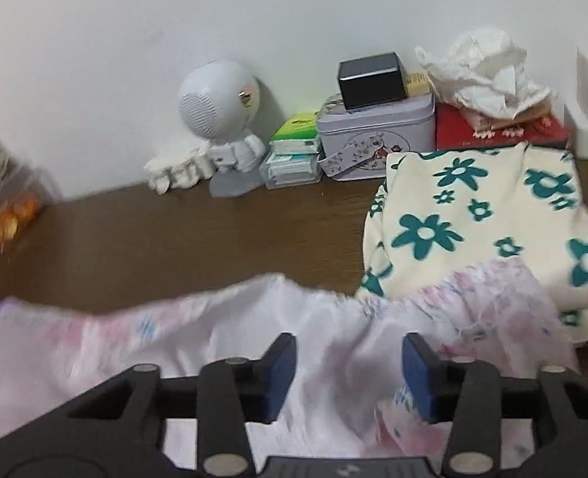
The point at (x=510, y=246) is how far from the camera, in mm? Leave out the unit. 179
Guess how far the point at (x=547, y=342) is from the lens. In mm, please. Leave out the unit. 128
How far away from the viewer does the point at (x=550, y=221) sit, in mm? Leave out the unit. 179
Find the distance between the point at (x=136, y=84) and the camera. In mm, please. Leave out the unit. 467
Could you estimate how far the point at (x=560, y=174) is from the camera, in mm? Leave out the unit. 203
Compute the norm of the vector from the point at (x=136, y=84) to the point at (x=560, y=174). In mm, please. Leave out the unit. 462
